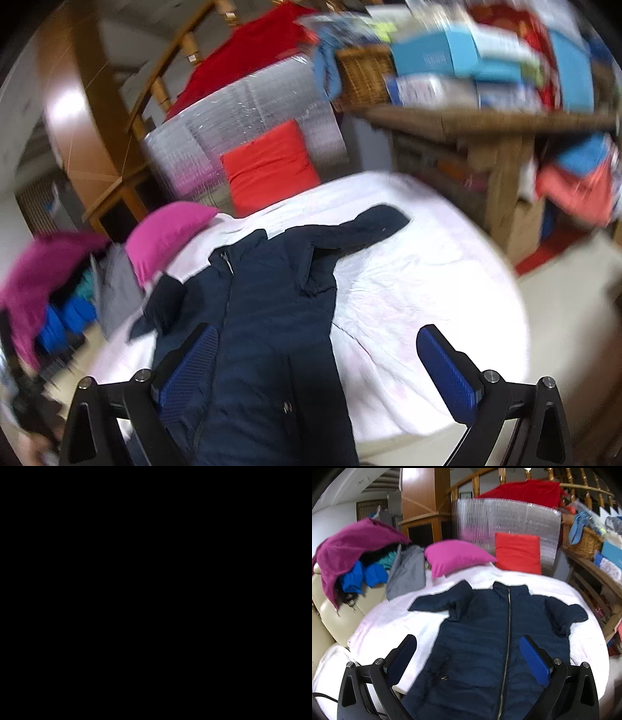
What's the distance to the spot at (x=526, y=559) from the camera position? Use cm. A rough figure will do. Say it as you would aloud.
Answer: eighty-three centimetres
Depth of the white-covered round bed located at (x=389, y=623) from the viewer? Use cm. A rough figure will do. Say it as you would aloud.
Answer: forty-four centimetres
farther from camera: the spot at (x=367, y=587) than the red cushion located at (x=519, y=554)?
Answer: no
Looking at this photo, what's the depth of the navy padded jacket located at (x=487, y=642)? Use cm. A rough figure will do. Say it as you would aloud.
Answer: thirty-four centimetres
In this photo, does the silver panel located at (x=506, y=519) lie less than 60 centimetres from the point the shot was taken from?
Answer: no
